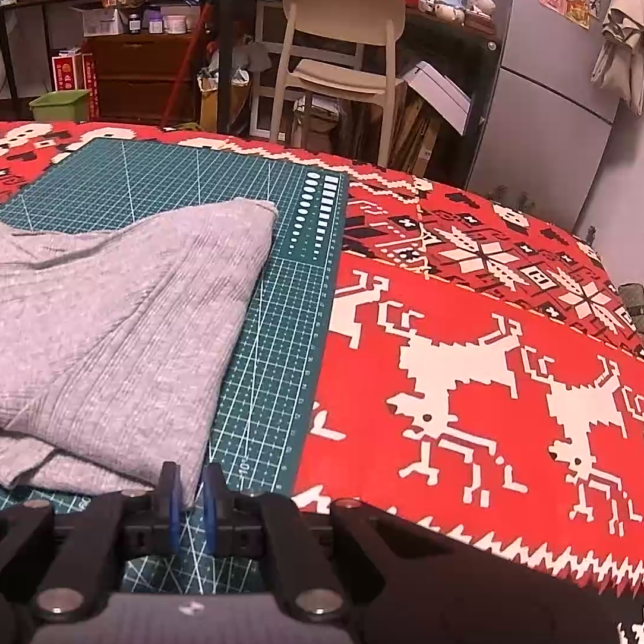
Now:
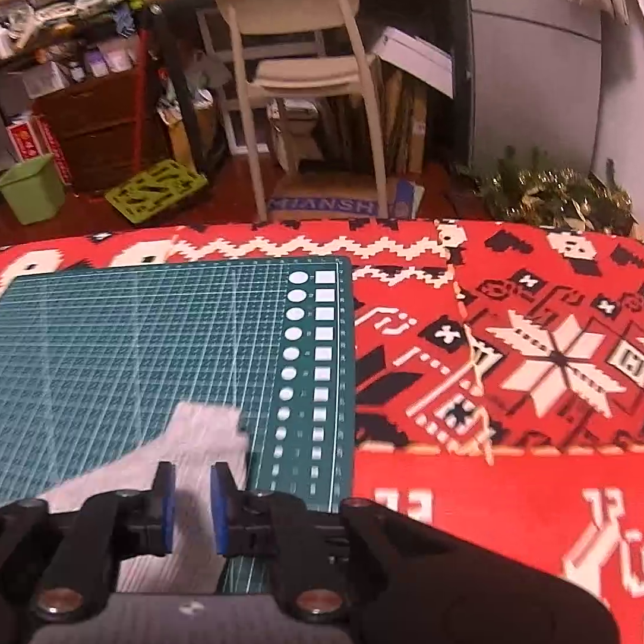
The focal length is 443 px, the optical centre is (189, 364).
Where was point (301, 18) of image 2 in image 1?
[350, 31]
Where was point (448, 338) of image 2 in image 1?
[407, 225]
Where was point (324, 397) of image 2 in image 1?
[323, 225]
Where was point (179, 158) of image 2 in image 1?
[204, 124]
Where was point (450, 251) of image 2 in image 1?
[418, 191]
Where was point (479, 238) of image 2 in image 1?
[441, 191]
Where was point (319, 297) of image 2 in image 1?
[326, 186]
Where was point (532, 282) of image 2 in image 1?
[472, 220]
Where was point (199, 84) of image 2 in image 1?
[241, 64]
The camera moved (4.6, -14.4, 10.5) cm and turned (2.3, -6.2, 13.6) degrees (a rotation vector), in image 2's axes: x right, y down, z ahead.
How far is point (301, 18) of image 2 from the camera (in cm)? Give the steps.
Match in image 1: (350, 31)
Lens distortion: too large to triangulate
Estimated depth ~ 75.7 cm
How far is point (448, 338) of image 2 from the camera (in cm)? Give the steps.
Match in image 1: (407, 225)
Lens distortion: too large to triangulate
Estimated depth ~ 22.8 cm
